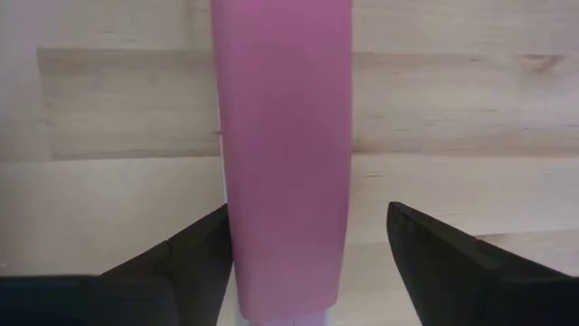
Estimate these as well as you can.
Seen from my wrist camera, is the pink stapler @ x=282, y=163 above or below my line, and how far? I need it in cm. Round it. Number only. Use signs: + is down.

-3

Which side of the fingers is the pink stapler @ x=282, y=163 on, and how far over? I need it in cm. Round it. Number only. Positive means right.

-1

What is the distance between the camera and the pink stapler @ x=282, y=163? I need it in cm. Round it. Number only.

8

